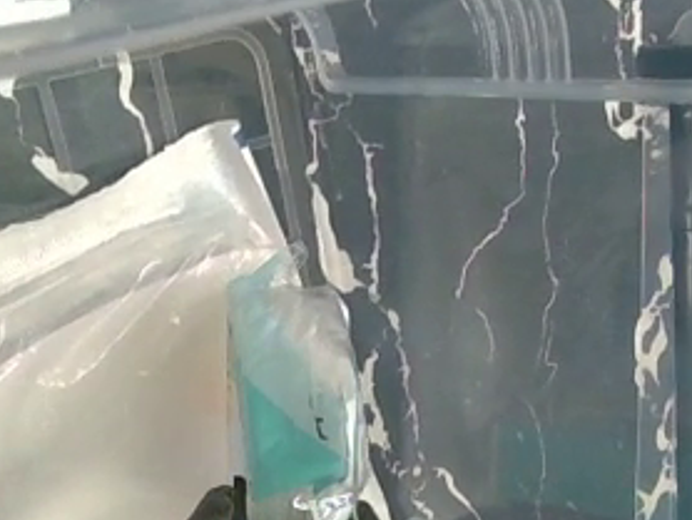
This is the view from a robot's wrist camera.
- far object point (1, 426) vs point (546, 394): point (546, 394)
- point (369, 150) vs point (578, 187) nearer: point (369, 150)
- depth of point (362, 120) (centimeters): 22
